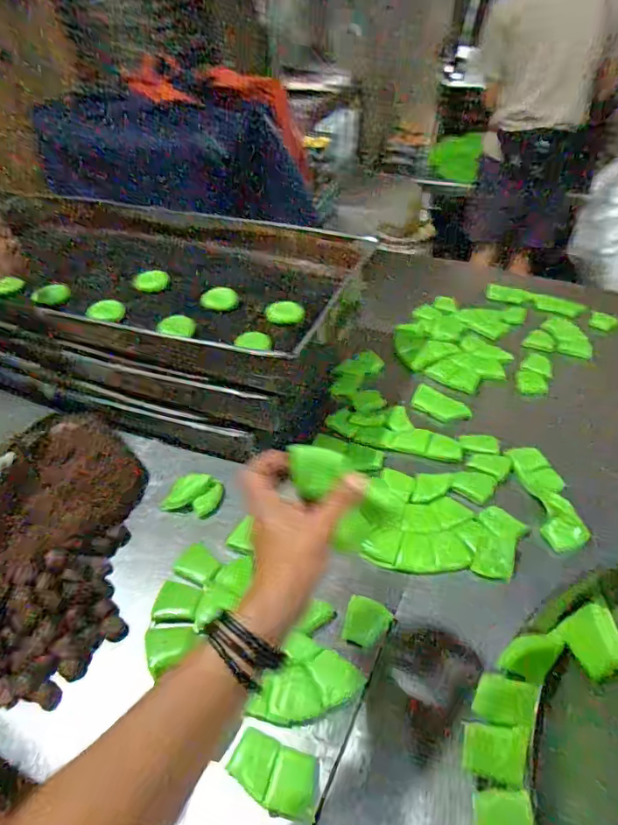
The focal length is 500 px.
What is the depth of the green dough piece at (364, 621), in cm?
56.7
